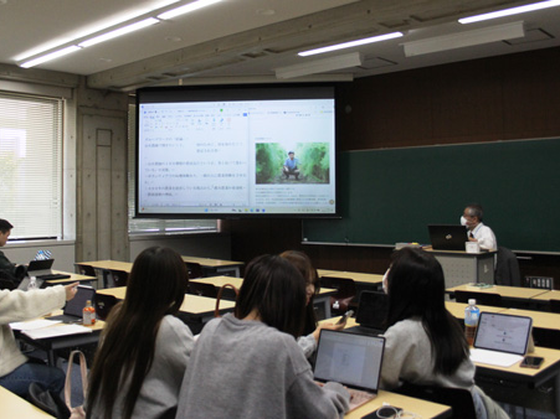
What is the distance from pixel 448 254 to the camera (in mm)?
5893

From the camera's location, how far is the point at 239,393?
1571 millimetres

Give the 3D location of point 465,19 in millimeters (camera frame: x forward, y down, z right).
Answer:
(5684, -1895, 1838)

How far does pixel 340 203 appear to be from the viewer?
845cm

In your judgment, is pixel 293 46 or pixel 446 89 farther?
pixel 446 89

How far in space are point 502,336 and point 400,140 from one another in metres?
5.51

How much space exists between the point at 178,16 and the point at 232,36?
86cm

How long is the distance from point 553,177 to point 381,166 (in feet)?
7.39

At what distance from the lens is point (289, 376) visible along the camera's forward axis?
1563 millimetres

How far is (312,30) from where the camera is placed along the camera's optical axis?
5.77 m

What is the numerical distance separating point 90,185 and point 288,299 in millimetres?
7242

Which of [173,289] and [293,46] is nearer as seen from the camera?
[173,289]

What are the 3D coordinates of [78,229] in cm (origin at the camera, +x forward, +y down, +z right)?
(828, 30, -295)

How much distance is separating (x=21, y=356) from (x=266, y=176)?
519cm

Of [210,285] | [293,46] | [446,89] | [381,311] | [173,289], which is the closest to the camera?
[173,289]

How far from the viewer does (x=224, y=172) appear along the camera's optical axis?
316 inches

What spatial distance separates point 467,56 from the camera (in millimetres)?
7412

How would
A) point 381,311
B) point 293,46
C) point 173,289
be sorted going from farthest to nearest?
point 293,46 → point 381,311 → point 173,289

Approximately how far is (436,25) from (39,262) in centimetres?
476

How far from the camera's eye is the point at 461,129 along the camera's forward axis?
764 centimetres

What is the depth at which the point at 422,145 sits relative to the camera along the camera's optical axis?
7922 millimetres

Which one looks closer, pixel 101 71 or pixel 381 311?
pixel 381 311

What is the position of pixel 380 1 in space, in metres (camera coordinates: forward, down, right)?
(5.26, -1.92, 0.93)
